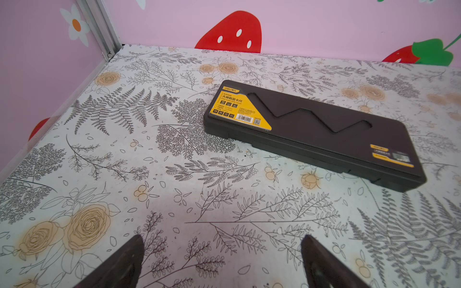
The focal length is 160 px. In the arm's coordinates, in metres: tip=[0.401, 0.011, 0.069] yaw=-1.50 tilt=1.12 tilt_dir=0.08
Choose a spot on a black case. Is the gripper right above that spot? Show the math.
Black case: pixel (325, 135)
Spot straight below the gripper: (222, 257)
Offset right in the image ≈ 0.122 m
Offset up in the image ≈ 0.112 m
Image right, in the arm's axes = (cos(yaw), sin(yaw)) = (cos(-1.50), sin(-1.50)) = (0.071, -0.997)
Image up, in the arm's axes = (-sin(yaw), cos(yaw)) = (0.997, 0.071)
Move = offset right * image right + offset up * image up = 0.122 * (0.071, -0.997) + 0.112 * (0.997, 0.071) = (0.120, -0.114) m
Goal = tip + move = (0.401, 0.011) + (0.120, -0.114) = (0.521, -0.103) m
Distance to move = sqrt(0.120^2 + (-0.114)^2) = 0.166 m
Lined up (within 0.02 m)? 0.166 >= 0.02, so no
